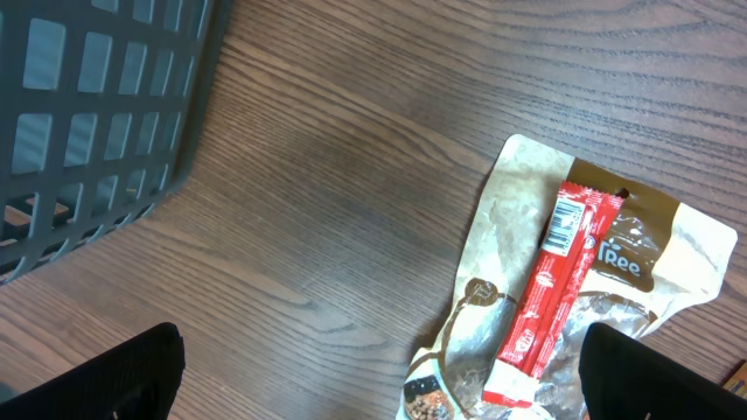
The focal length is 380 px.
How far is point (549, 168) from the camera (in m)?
0.245
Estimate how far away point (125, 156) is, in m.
0.209
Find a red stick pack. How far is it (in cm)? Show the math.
Position in the image: (587, 208)
Endpoints: (526, 288), (571, 307)
Span in pixels = √((571 − 526)² + (307 − 288)²) = 49 px
True span ≈ 2.8 cm
Depth = focal length × true span / span in pixels = 380 × 2.8 / 49 = 21.7 cm
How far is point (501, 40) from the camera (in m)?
0.240
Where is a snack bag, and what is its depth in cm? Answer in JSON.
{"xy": [662, 251], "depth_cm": 22.8}
